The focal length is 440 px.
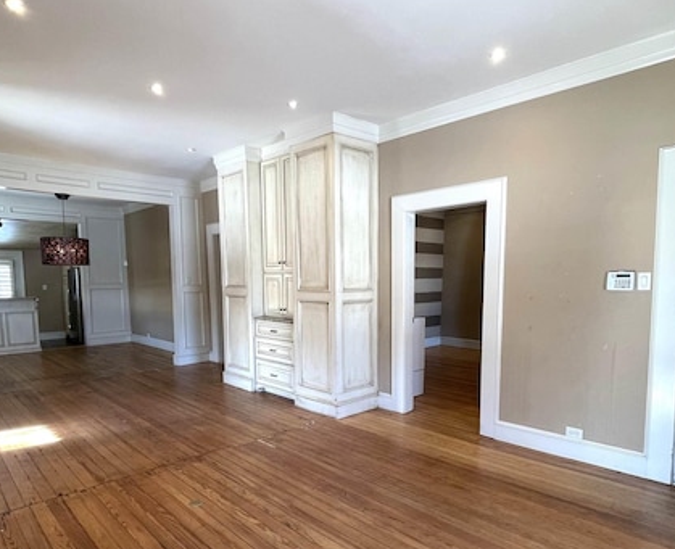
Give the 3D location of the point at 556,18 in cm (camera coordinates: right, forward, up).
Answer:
(130, 261, 148)

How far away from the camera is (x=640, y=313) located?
2.75m

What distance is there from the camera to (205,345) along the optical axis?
25.2 ft

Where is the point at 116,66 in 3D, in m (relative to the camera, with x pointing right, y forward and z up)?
(-1.53, 3.54, 1.44)

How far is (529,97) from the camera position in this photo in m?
3.40

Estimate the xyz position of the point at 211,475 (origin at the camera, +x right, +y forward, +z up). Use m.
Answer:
(-0.87, 3.11, -1.45)

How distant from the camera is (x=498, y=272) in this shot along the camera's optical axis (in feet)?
11.6

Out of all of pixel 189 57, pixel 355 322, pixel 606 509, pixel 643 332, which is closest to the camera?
pixel 606 509

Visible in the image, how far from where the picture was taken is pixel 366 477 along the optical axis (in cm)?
294

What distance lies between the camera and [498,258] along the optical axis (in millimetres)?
3533

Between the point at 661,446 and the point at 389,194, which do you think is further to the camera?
the point at 389,194

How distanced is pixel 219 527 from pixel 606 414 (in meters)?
2.66

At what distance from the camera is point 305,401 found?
466cm

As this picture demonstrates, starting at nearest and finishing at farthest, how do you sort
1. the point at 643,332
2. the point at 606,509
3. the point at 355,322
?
the point at 606,509
the point at 643,332
the point at 355,322

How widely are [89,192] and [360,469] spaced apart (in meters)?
5.67

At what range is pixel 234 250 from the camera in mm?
5911

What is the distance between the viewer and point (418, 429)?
3.89 meters

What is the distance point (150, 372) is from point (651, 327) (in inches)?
251

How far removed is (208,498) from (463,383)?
373 centimetres

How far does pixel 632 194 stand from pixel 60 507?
4170 mm

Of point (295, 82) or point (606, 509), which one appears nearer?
point (606, 509)

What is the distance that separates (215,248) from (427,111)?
450cm

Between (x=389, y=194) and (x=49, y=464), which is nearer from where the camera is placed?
(x=49, y=464)
